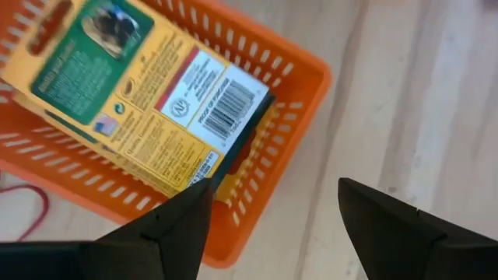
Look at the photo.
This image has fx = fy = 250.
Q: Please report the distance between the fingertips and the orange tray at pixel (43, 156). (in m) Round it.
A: 0.11m
